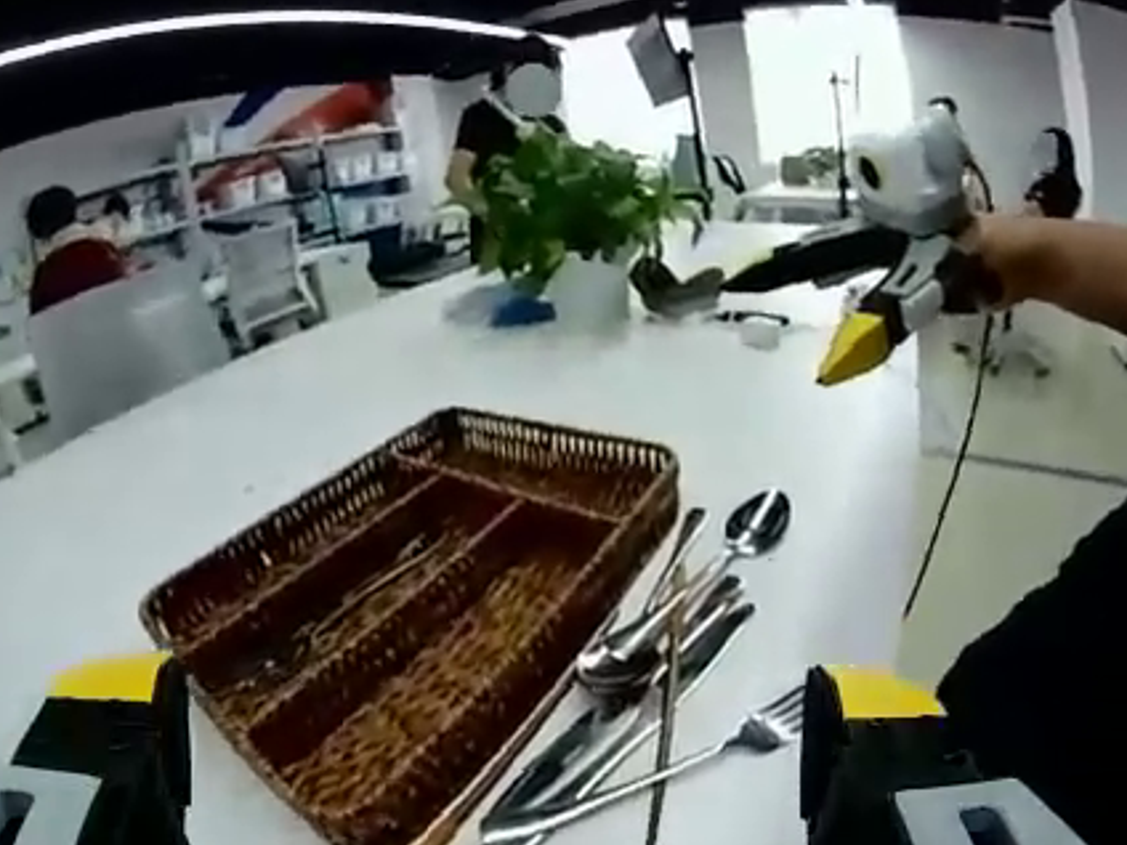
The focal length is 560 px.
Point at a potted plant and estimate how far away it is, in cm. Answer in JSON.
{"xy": [572, 211], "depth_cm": 78.0}
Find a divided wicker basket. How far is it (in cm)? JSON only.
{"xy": [378, 631], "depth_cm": 29.9}
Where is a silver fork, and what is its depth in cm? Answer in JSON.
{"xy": [769, 729], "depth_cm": 23.3}
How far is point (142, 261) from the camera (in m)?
3.97
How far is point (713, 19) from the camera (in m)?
3.70
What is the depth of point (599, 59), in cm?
431.9
